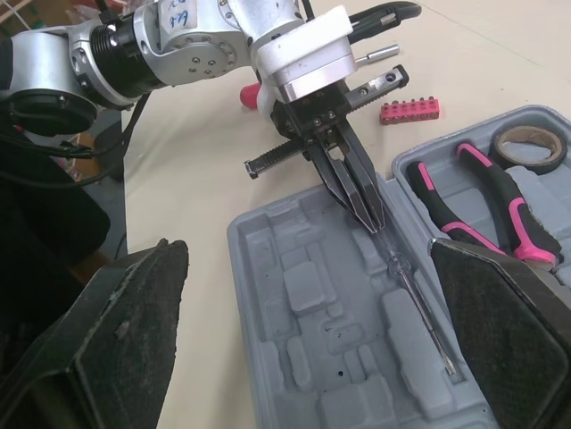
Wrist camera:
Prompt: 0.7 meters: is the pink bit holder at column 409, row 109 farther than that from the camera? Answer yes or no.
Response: no

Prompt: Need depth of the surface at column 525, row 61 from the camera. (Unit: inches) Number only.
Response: 12.0

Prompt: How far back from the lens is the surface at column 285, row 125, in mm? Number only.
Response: 238

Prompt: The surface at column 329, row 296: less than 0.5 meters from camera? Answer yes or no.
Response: yes

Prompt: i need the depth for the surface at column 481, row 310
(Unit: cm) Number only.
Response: 7.5

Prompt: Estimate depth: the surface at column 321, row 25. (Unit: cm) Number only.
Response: 16.5

